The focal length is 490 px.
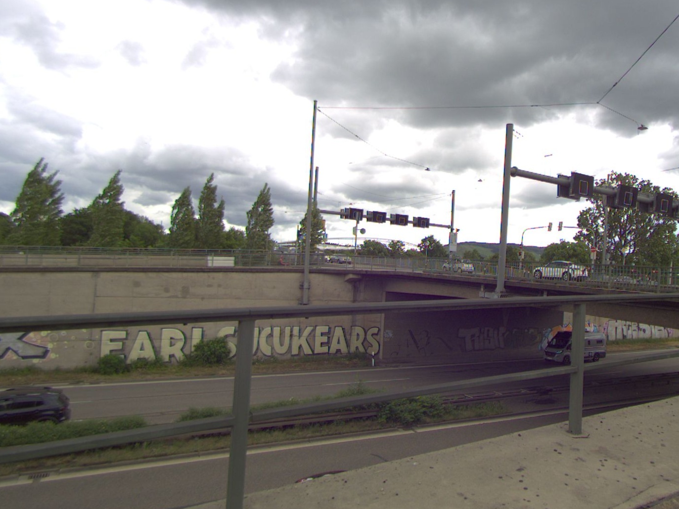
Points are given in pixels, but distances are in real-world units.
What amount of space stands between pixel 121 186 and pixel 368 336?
75.4 feet

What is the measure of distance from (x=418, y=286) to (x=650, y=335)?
126ft

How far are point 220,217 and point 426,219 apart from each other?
25279mm

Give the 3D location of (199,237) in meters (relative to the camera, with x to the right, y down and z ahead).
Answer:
(-13.33, -1.54, 48.69)

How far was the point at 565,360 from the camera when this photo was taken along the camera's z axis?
3859cm

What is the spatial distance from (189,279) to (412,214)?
34610 mm

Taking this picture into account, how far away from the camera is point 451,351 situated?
41.1 metres

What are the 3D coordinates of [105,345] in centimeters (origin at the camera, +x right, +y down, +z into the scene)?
(-1386, 521, 3073)

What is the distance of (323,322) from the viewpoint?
3652 centimetres

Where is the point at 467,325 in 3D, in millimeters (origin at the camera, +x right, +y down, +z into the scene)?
(11304, 6038, 42081)

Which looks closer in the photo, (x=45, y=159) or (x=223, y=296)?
(x=223, y=296)

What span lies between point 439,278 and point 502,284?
5802 millimetres

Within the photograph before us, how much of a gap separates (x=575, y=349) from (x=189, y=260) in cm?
3239

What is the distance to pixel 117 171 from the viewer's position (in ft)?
136

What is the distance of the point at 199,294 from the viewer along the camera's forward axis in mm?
32927

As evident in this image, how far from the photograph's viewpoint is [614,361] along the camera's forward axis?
126ft

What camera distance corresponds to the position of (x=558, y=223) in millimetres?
54398

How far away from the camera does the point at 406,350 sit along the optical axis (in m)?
39.2

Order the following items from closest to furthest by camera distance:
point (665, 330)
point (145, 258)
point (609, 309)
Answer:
point (609, 309) < point (145, 258) < point (665, 330)

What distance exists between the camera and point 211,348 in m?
32.5

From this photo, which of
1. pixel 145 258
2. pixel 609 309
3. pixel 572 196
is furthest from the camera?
pixel 145 258

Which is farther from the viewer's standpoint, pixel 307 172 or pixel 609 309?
pixel 307 172
